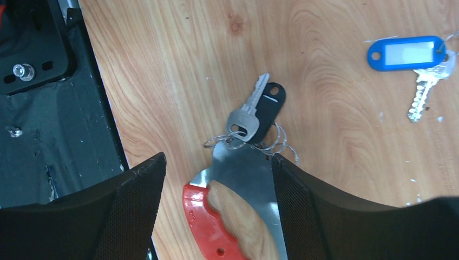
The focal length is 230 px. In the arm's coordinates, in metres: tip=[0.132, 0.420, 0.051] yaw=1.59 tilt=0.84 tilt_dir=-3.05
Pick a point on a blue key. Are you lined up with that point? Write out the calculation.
Blue key: at (413, 52)
Going straight down, the gripper lands at: (223, 152)
Error right in the image ≈ 0.132 m
Error up in the image ≈ 0.071 m
Image right, in the arm's axes = (cos(yaw), sin(yaw)) = (cos(1.59), sin(1.59)) = (-0.019, 1.000)
Image up, in the arm's axes = (-sin(yaw), cos(yaw)) = (-1.000, -0.019)
Move = error right × image right + error up × image up = 0.132 × (-0.019, 1.000) + 0.071 × (-1.000, -0.019) = (-0.074, 0.131) m
New position = tip + move = (0.132, 0.420) + (-0.074, 0.131) = (0.058, 0.551) m
Distance to move = √((-0.074)² + 0.131²) = 0.150 m
Lined up (within 0.02 m)? 0.150 ≥ 0.02, so no
